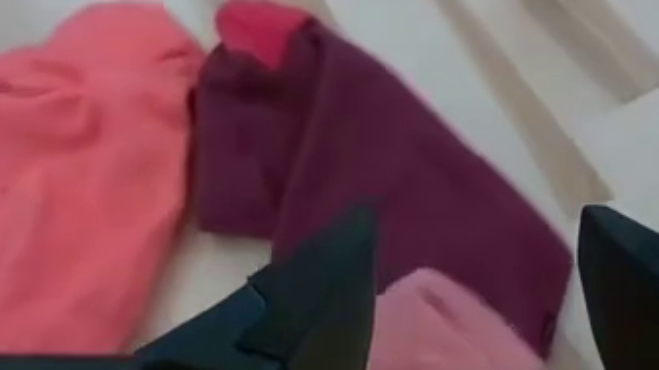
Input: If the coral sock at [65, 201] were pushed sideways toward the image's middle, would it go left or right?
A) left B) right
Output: B) right
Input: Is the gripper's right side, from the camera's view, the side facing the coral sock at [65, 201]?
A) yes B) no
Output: B) no
